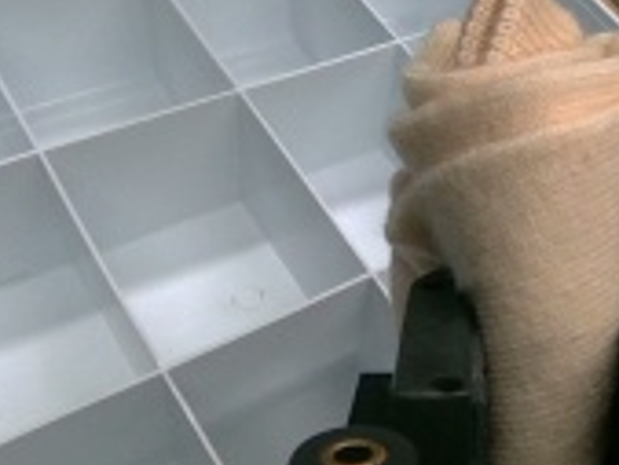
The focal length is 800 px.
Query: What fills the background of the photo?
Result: A pale grey tray with square compartments
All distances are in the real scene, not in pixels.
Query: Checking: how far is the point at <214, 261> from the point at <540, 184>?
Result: 0.219 metres.
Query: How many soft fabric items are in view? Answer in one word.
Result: One
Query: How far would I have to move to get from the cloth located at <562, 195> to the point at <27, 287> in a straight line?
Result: 0.232 metres.
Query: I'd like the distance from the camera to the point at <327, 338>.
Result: 0.237 metres.
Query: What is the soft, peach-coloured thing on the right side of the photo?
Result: A folded knitted cloth or garment
